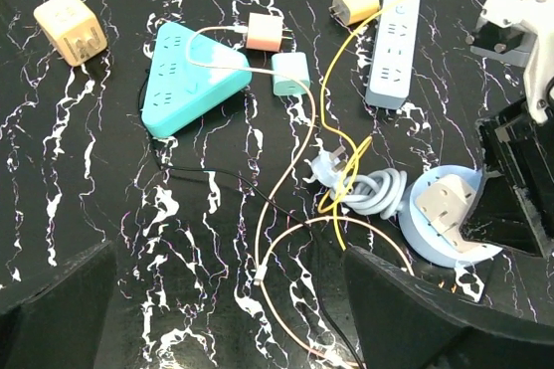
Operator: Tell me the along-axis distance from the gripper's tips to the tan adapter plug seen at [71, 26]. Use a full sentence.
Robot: Along the gripper's pointing direction, the tan adapter plug seen at [71, 26] lies ahead of the fingertips by 365 millimetres.
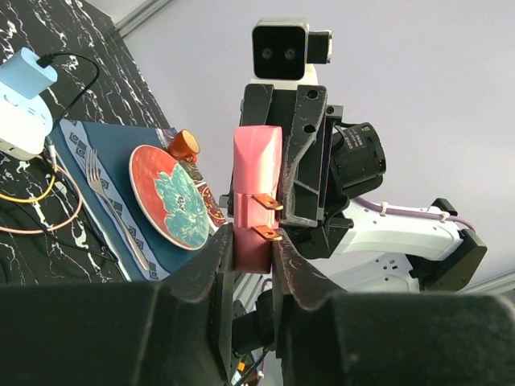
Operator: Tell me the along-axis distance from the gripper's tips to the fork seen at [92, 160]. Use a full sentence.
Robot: Along the gripper's pointing direction, the fork seen at [92, 160] lies ahead of the fingertips by 264 millimetres.
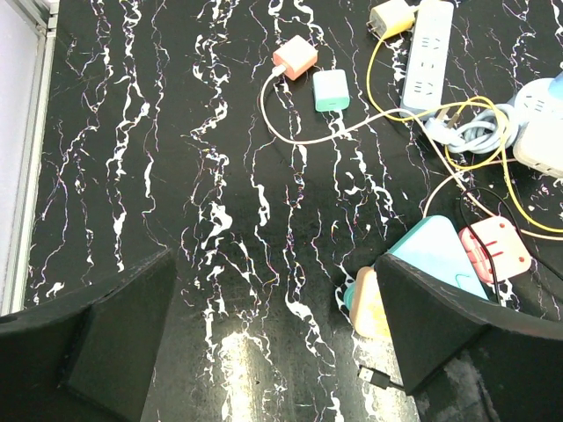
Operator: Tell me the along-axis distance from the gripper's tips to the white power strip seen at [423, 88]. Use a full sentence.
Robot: Along the gripper's pointing direction, the white power strip seen at [423, 88] lies ahead of the fingertips by 306 millimetres.
